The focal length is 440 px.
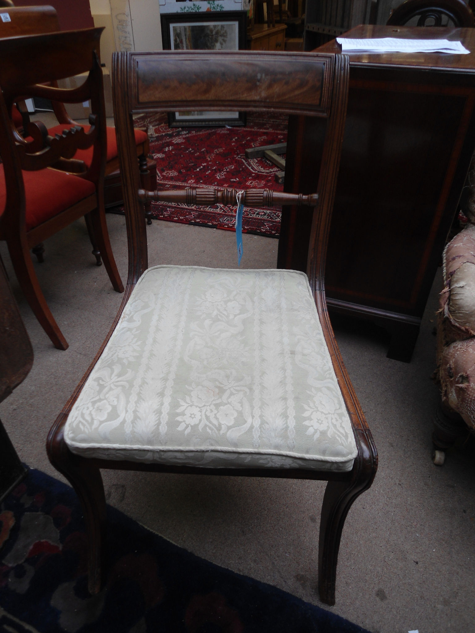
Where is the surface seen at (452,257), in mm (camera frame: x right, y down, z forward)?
(552, -151, 1118)

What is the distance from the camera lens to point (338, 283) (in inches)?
60.8

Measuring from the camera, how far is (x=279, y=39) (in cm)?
473

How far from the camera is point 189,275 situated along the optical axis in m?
1.04

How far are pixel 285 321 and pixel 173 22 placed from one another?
3.54 meters

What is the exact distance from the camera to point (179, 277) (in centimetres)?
103

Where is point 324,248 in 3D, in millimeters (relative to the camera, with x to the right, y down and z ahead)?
(205, -160, 1030)

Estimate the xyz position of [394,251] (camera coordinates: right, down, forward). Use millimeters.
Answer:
(504, -209, 1398)

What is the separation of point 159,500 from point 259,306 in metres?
0.59

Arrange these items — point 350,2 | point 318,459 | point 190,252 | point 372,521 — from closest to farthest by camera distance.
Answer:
point 318,459, point 372,521, point 190,252, point 350,2

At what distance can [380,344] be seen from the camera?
1.65 metres

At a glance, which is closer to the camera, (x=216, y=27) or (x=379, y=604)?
(x=379, y=604)

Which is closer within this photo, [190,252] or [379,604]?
[379,604]

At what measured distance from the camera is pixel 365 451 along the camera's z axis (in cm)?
70

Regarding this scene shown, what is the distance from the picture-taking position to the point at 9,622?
89 centimetres

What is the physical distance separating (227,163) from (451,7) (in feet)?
5.06

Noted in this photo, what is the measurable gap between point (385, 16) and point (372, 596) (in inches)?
123

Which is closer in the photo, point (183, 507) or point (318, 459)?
point (318, 459)

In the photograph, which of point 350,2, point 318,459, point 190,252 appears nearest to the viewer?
point 318,459

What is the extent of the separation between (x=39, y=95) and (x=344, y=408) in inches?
62.6

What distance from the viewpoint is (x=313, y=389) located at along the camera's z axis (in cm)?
75

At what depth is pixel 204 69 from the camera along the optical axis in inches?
36.0

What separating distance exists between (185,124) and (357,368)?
3.00 m
